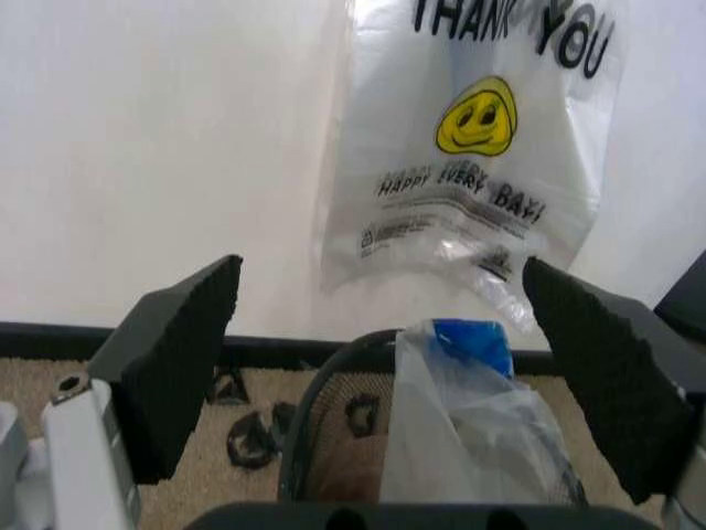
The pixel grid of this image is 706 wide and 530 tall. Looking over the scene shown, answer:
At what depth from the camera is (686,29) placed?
0.39m

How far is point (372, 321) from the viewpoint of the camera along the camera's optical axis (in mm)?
559

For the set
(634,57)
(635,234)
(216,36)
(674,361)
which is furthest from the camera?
(635,234)

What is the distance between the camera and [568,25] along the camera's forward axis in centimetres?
32.4

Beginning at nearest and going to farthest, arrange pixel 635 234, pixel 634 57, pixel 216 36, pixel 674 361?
pixel 674 361
pixel 216 36
pixel 634 57
pixel 635 234

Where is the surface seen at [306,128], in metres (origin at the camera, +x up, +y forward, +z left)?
(0.110, 0.381, 0.047)

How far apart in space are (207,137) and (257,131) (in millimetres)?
51

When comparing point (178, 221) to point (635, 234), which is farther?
point (635, 234)

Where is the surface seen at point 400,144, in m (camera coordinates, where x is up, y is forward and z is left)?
(0.092, 0.360, -0.051)

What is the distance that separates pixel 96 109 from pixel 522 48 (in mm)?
418

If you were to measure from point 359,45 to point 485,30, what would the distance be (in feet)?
0.41

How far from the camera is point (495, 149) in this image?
401mm

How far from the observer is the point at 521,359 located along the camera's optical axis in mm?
677

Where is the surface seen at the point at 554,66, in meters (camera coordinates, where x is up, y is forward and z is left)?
(0.143, 0.340, -0.195)

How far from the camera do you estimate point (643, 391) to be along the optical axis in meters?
0.08

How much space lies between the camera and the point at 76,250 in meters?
0.42

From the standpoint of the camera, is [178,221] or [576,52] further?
[178,221]

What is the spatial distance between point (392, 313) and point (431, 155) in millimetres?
221

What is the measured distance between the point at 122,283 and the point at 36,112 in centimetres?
17.0

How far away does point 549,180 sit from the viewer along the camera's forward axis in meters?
0.39

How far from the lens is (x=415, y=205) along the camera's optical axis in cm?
43.4

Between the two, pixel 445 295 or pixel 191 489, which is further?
pixel 445 295

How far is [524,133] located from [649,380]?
346 mm
